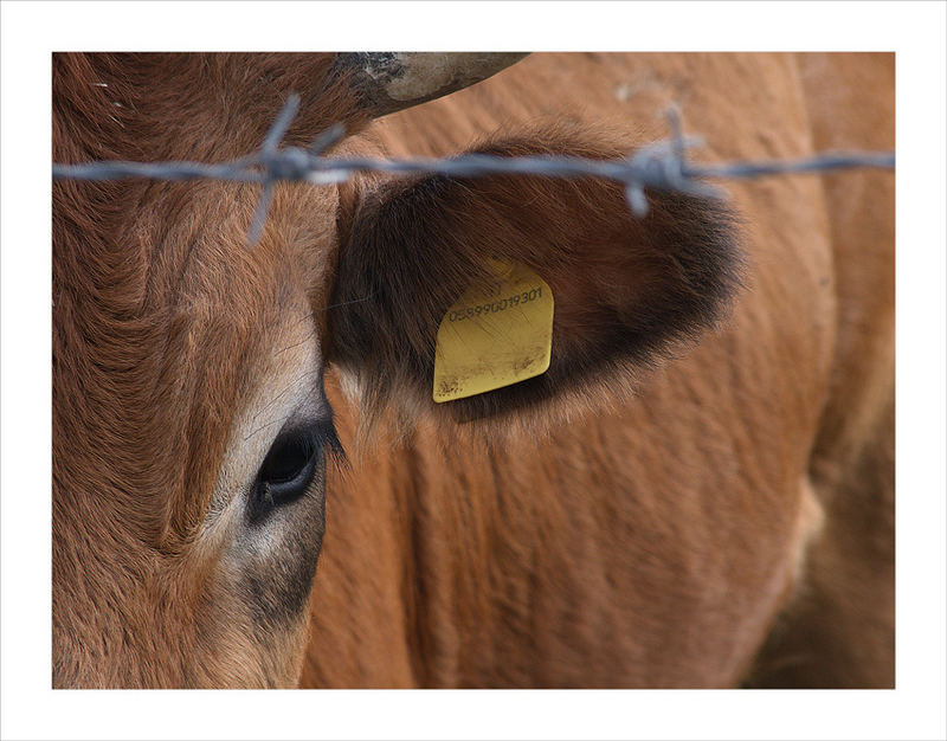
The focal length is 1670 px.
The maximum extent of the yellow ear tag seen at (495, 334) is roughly 6.7 cm.
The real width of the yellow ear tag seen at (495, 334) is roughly 4.6 cm.
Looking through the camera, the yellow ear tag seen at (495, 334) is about 69.3 cm away.
